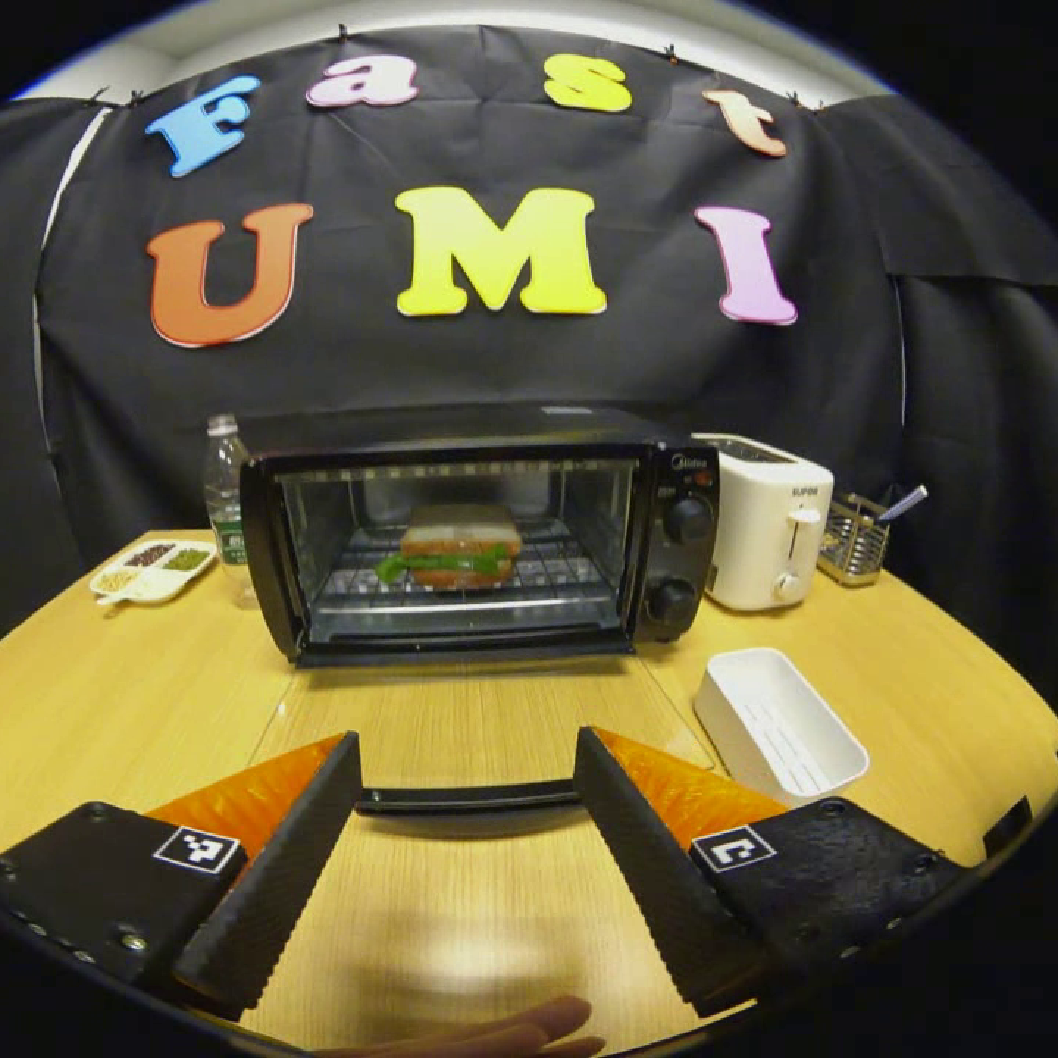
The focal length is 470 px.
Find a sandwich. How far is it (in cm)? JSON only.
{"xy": [457, 544], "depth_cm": 37.7}
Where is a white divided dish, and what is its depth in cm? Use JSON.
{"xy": [153, 570], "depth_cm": 47.8}
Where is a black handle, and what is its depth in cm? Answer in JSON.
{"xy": [468, 798], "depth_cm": 21.0}
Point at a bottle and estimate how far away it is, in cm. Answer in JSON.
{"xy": [224, 492], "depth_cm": 41.0}
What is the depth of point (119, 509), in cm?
69.2
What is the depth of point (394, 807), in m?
0.205
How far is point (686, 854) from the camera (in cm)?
6.7
